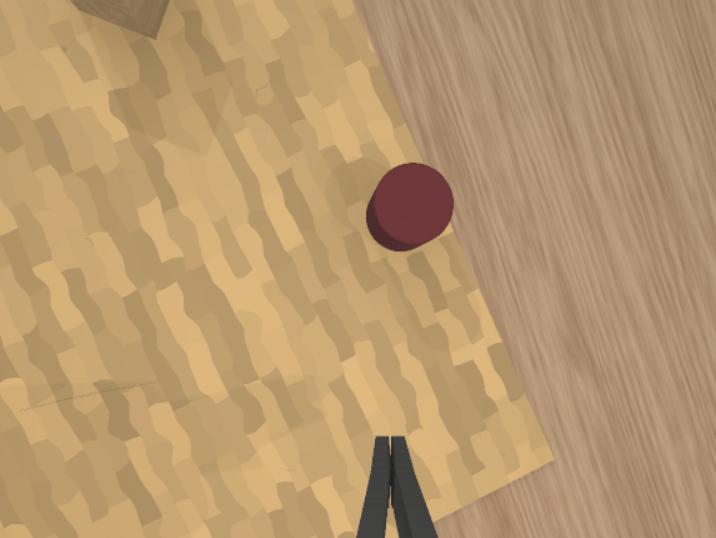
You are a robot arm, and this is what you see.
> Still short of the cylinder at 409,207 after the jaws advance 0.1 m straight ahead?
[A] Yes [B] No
[B] No
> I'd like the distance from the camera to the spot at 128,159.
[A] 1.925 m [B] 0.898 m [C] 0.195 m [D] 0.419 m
[C] 0.195 m
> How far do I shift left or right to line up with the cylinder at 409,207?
Right: 0.009 m
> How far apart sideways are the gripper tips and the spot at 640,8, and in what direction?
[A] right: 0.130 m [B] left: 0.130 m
[A] right: 0.130 m
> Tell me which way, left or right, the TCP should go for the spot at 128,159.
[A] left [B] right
[A] left
